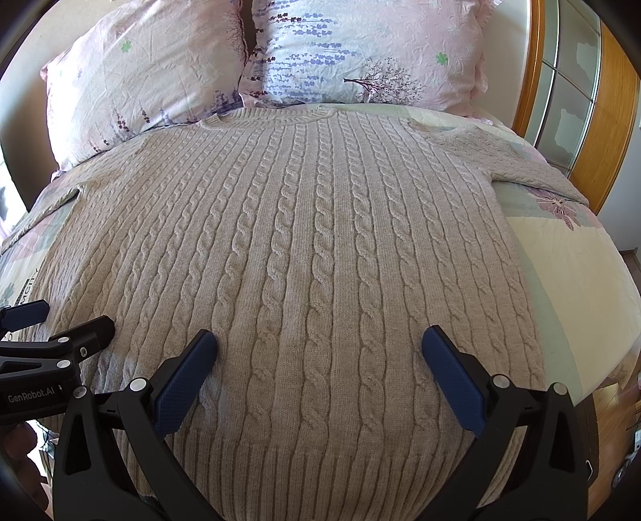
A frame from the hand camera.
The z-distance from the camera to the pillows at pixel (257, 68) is 346 mm.
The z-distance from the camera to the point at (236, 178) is 204 mm.
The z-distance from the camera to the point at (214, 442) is 74 mm.
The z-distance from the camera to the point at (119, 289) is 124 mm.
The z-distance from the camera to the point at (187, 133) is 314 mm.
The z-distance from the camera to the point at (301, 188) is 185 mm.
